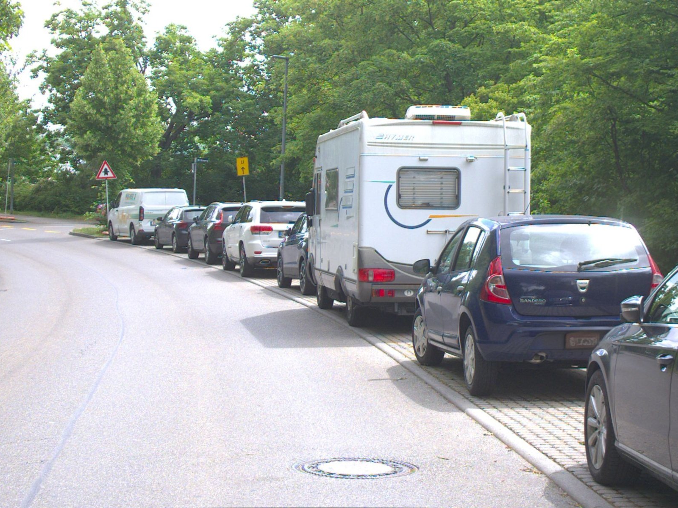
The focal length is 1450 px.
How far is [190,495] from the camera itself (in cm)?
811

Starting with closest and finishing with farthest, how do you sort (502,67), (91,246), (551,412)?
1. (551,412)
2. (502,67)
3. (91,246)

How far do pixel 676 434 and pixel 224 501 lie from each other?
2.56m

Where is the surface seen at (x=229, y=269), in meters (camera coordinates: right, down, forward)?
(-2.80, 0.39, 36.91)

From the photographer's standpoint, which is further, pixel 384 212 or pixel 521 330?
pixel 384 212

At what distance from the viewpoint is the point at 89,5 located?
76.2 m

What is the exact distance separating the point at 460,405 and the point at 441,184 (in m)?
6.42

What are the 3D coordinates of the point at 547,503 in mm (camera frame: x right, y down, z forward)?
(1130, 1351, 7917)

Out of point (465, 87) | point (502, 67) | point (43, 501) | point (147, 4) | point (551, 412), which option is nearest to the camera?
point (43, 501)

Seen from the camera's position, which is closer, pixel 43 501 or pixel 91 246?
pixel 43 501

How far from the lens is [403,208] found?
18178 millimetres

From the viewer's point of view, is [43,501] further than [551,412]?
No

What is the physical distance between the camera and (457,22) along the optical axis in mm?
43426

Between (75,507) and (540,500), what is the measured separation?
2.54 metres

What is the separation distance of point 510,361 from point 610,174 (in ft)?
47.4

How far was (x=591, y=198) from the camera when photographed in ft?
88.2

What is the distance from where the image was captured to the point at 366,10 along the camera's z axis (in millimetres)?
47388

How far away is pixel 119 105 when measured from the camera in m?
57.2

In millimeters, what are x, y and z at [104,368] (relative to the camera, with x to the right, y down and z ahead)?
(-2446, 1188, 15082)

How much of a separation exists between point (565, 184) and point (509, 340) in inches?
624

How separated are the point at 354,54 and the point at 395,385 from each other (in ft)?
101

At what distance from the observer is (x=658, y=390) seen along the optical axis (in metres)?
7.13

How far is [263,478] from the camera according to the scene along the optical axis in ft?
28.4
